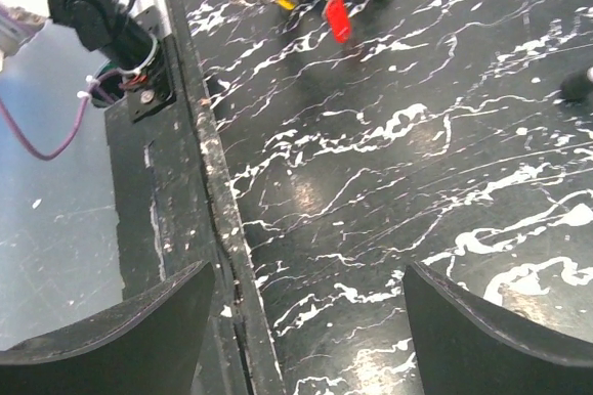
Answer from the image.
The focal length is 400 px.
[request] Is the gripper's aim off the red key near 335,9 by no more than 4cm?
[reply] nope
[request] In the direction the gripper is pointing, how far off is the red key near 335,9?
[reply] approx. 34.3cm
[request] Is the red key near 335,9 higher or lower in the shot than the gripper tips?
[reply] higher
